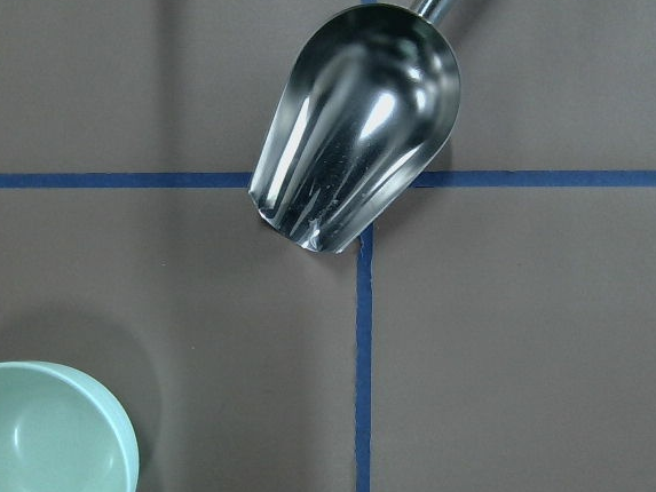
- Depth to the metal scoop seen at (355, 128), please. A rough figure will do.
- 31 centimeters
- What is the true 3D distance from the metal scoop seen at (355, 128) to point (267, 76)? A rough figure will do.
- 7 centimeters
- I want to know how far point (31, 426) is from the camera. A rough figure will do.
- 36 centimeters
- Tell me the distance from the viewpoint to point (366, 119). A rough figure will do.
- 31 centimeters
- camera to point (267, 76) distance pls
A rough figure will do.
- 34 centimeters
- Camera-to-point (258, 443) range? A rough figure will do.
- 35 centimeters
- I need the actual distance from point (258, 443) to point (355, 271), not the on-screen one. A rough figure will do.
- 13 centimeters
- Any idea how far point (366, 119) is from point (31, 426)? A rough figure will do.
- 30 centimeters
